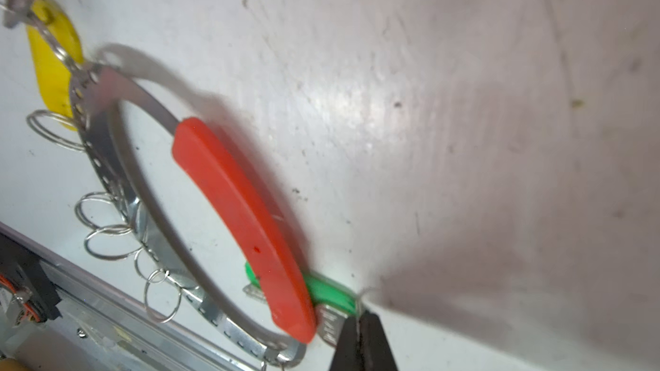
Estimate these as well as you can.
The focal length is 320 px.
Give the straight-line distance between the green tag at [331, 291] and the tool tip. 0.7 inches in a straight line.
